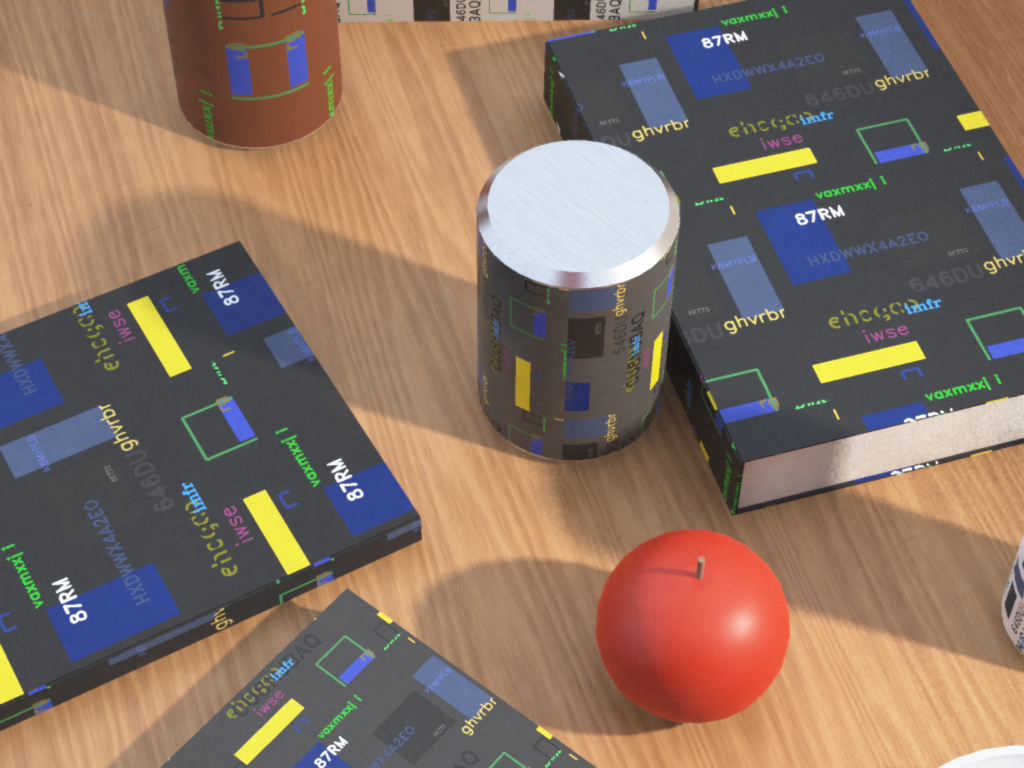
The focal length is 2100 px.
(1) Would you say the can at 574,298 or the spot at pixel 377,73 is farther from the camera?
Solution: The spot at pixel 377,73
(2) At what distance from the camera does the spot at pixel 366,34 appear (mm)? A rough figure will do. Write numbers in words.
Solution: Nine hundred eighty millimetres
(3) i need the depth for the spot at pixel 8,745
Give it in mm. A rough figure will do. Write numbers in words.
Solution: Seven hundred forty-three millimetres
